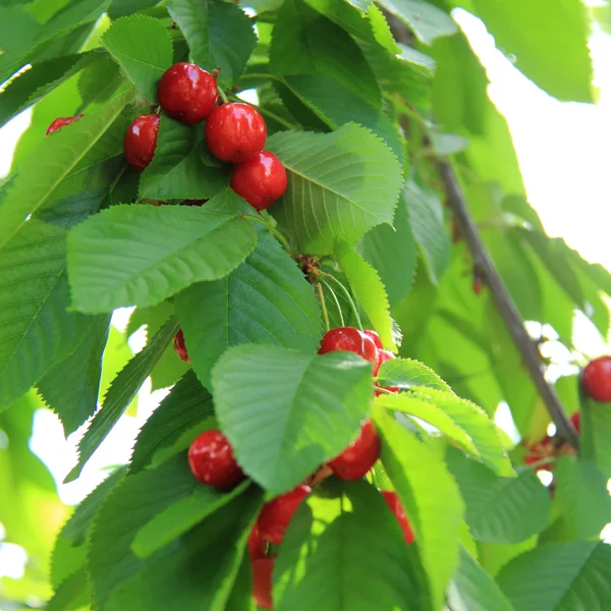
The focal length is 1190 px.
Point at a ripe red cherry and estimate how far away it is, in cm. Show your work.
Position in the image: (235, 131)
Edges: (206, 134), (266, 128)
Apparent size = √((266 - 206)² + (134 - 128)²) = 60 px
True size ≈ 2.3 cm
Distance = focal length · true size / apparent size = 1190 · 2.3 / 60 = 45.6 cm
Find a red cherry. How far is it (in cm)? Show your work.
Position in the image: (357, 455)
Edges: (340, 479), (376, 432)
Apparent size = √((376 - 340)² + (479 - 432)²) = 59 px
True size ≈ 1.9 cm
Distance = focal length · true size / apparent size = 1190 · 1.9 / 59 = 38.3 cm
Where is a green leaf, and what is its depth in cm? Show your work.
Position in the image: (152, 253)
Edges: (70, 271), (254, 228)
Apparent size = √((254 - 70)² + (271 - 228)²) = 189 px
True size ≈ 6.1 cm
Distance = focal length · true size / apparent size = 1190 · 6.1 / 189 = 38.4 cm
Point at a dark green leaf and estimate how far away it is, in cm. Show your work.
Position in the image: (122, 394)
Edges: (65, 480), (173, 319)
Apparent size = √((173 - 65)² + (480 - 319)²) = 194 px
True size ≈ 7.3 cm
Distance = focal length · true size / apparent size = 1190 · 7.3 / 194 = 44.8 cm
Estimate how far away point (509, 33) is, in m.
0.669
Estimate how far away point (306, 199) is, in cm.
47.0
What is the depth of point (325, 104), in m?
0.522
